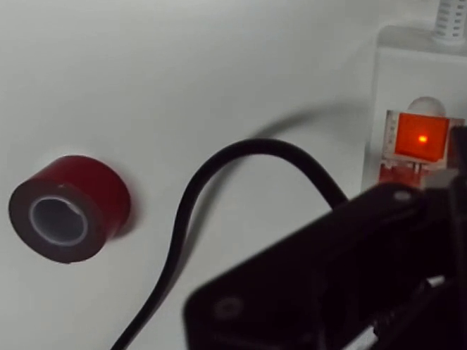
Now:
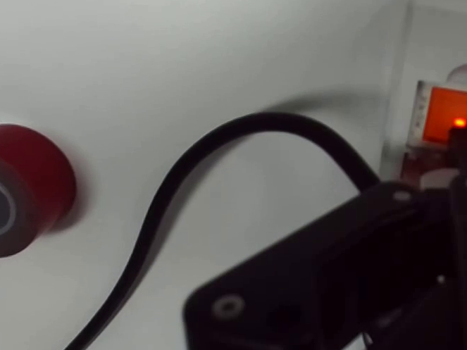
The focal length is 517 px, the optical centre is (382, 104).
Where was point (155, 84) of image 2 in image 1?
[186, 118]
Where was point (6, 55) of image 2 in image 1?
[67, 102]
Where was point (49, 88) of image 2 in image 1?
[103, 126]
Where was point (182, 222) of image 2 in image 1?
[215, 223]
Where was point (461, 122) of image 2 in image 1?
[423, 138]
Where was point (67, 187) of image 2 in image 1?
[124, 202]
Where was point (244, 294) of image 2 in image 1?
on the gripper
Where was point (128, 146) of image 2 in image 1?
[168, 167]
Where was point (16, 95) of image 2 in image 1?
[77, 133]
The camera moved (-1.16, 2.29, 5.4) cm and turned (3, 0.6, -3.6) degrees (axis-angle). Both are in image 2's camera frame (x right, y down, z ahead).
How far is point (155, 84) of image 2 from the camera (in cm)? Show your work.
In image 1: (186, 118)
Lens distortion: small
Without the rotation = (186, 118) rotated by (-3, -0.6, 3.6) degrees = (178, 133)
Parallax in y = 133 - 84 = 49 px
Pixels from centre = 133 - 104 = 29 px
Depth = (focal length · move down - pixels from centre · move ahead) / parallax = (517 · 2.29 - 29 · 5.4) / 49 = (1183.93 - 156.6) / 49 = 1027.33 / 49 = 21.0 cm
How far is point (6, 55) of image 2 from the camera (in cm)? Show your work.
In image 1: (67, 102)
Lens distortion: small
Without the rotation = (67, 102) rotated by (-3, -0.6, 3.6) degrees = (59, 109)
Parallax in y = 109 - 55 = 54 px
Pixels from centre = 109 - 104 = 5 px
Depth = (focal length · move down - pixels from centre · move ahead) / parallax = (517 · 2.29 - 5 · 5.4) / 54 = (1183.93 - 27) / 54 = 1156.93 / 54 = 21.4 cm
